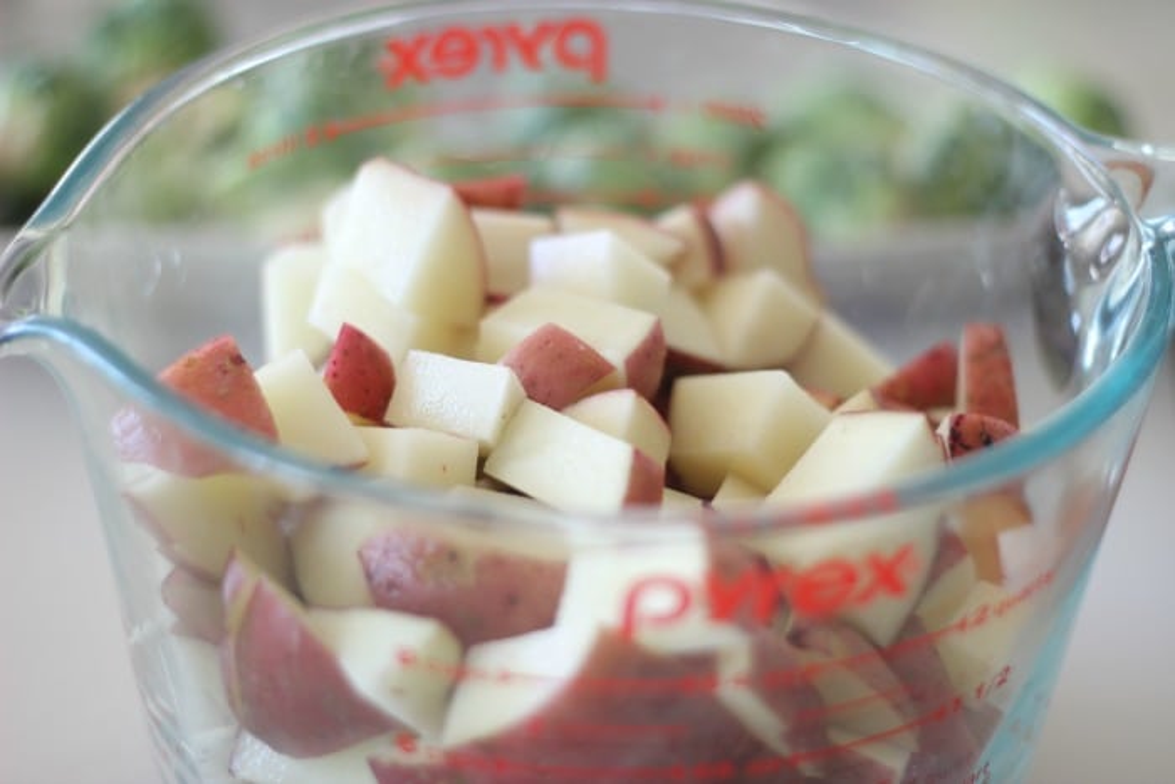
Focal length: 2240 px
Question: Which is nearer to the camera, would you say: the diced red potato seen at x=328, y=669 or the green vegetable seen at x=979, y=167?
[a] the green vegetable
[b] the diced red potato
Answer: [b]

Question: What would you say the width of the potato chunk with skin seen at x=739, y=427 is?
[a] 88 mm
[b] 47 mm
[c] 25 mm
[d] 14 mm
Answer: [c]

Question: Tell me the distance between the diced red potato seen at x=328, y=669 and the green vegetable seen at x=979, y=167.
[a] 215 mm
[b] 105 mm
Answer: [a]

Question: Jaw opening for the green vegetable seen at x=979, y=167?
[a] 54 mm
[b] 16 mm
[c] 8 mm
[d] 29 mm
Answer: [d]

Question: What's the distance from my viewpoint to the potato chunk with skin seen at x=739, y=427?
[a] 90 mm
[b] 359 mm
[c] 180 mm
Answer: [b]

